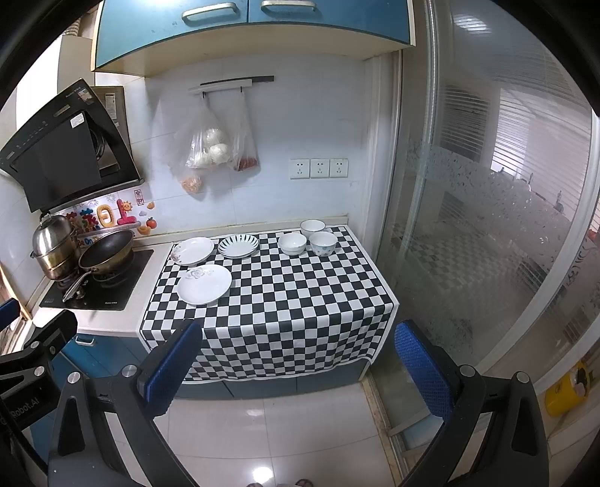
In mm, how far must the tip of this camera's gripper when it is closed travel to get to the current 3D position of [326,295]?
694

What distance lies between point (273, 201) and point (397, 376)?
3.430 ft

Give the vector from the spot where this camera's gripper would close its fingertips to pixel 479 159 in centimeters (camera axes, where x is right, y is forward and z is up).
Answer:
(49.1, 31.7, 29.0)

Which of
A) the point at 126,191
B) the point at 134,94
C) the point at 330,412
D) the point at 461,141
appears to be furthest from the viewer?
the point at 330,412

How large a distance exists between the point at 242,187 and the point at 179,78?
609mm

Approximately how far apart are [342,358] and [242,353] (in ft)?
1.358

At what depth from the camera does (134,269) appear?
92.1 cm

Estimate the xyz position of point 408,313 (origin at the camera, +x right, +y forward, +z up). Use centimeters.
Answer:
(48.1, 90.1, -25.9)

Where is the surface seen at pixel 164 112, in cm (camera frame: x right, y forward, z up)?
(-57.7, 75.2, 61.4)

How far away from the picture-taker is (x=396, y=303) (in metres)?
0.760

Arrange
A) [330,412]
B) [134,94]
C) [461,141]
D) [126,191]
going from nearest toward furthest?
[461,141] → [134,94] → [126,191] → [330,412]

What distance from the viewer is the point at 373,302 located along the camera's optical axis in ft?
2.534

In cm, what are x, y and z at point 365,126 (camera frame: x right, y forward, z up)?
(31.3, 92.7, 58.5)

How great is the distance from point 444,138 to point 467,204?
0.738 ft

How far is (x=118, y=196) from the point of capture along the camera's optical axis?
0.921 m

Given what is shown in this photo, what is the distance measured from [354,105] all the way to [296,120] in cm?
27.5

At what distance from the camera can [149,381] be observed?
62 millimetres

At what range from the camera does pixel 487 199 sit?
1.477 feet

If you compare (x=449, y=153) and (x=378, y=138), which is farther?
(x=378, y=138)

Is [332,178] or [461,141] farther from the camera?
[332,178]

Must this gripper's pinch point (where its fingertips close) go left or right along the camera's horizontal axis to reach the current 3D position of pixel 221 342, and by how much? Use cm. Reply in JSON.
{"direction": "left", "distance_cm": 25.3}

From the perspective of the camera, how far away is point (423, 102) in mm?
591

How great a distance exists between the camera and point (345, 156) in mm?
1014

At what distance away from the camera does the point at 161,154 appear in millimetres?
863

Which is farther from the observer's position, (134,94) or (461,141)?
(134,94)

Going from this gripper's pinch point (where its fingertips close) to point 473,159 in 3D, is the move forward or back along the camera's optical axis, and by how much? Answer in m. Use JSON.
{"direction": "forward", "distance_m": 0.338}

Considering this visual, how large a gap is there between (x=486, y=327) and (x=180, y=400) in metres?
1.586
